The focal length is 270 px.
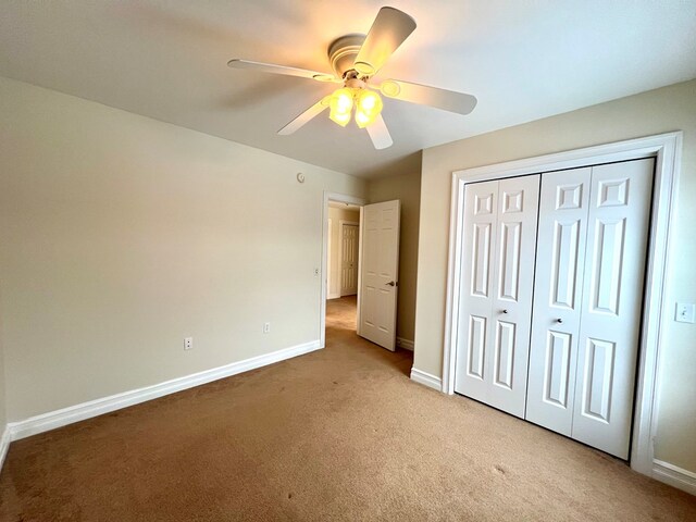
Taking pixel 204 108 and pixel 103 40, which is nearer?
pixel 103 40

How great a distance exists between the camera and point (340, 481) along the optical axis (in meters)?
1.60

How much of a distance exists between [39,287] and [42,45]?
149cm

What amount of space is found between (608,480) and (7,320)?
394cm

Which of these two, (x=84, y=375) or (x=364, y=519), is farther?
(x=84, y=375)

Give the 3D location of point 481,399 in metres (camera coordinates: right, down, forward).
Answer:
(1.19, 1.24, 2.43)

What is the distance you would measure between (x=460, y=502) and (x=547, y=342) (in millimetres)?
1299

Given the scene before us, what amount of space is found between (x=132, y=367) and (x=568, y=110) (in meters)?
3.89

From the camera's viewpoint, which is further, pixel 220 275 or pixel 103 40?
pixel 220 275

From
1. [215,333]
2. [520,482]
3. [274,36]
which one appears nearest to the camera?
[274,36]

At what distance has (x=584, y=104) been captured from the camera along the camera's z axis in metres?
1.85

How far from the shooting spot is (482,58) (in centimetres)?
143

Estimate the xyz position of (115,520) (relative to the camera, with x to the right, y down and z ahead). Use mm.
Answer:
(-1140, 1274, 1341)

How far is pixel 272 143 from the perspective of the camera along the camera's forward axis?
2.75 metres

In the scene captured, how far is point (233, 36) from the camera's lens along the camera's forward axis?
133cm

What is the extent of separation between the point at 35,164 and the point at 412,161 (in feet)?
10.5

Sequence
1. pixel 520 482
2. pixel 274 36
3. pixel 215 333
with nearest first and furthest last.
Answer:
pixel 274 36 < pixel 520 482 < pixel 215 333

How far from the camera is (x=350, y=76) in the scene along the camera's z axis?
1.34 metres

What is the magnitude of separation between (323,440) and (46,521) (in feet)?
4.68

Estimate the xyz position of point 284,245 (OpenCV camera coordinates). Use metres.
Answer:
(-0.76, -0.19, 3.25)

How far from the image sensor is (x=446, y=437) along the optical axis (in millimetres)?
1997

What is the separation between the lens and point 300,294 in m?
3.46

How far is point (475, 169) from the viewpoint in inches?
93.6
